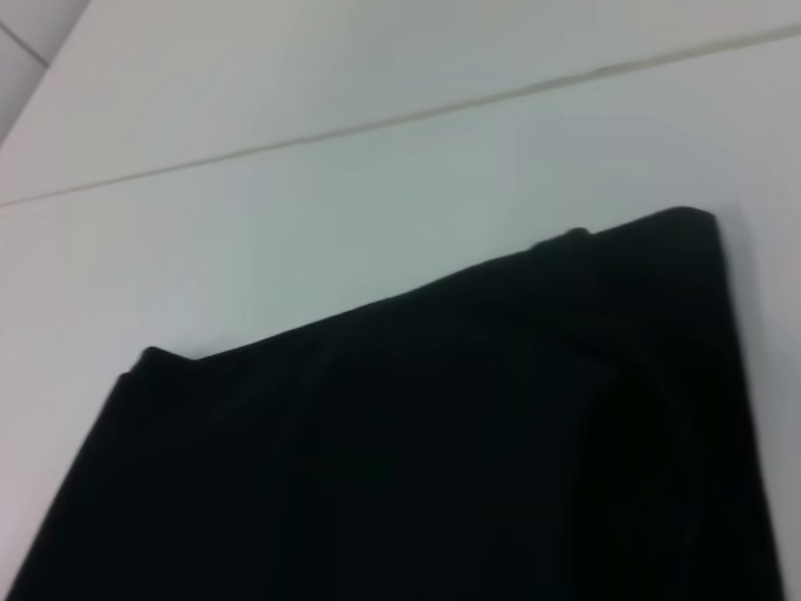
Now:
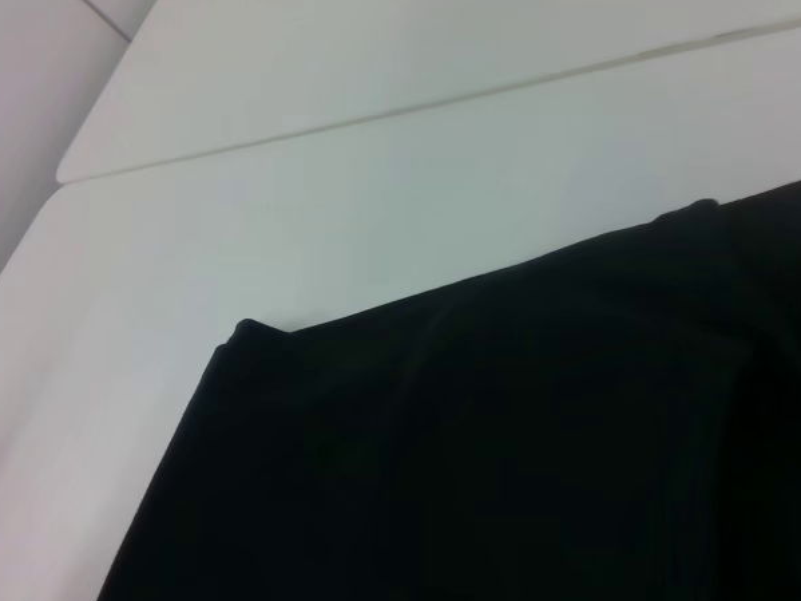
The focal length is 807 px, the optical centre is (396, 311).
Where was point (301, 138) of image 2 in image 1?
[211, 165]
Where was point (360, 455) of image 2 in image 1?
[253, 484]
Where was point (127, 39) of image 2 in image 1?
[45, 64]
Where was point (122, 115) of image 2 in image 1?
[37, 141]
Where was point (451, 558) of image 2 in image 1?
[334, 585]
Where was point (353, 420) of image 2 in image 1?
[248, 449]
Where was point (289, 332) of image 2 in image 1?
[194, 360]
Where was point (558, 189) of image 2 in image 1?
[448, 217]
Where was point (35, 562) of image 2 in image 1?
out of view
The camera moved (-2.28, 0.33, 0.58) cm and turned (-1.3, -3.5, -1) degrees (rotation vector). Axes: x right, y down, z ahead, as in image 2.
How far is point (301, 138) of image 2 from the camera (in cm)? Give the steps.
In image 1: (211, 165)
Lens distortion: small
With the camera's turn undone = (211, 165) rotated by (1.3, 3.5, 1) degrees = (264, 145)
Parallax in x = 264 - 301 = -37 px
Pixels from centre = 264 - 396 = -132 px
Depth = (focal length · move right - pixels from centre · move ahead) / parallax = (807 · (-2.28) - (-132) · 0.58) / (-37) = (-1839.96 - (-76.56)) / (-37) = -1763.4 / (-37) = 47.7 cm
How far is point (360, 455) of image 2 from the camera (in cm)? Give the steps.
In image 1: (253, 484)
Lens distortion: small
With the camera's turn undone = (253, 484) rotated by (1.3, 3.5, 1) degrees = (301, 461)
Parallax in x = 301 - 360 = -59 px
Pixels from centre = 301 - 396 = -95 px
Depth = (focal length · move right - pixels from centre · move ahead) / parallax = (807 · (-2.28) - (-95) · 0.58) / (-59) = (-1839.96 - (-55.1)) / (-59) = -1784.86 / (-59) = 30.3 cm
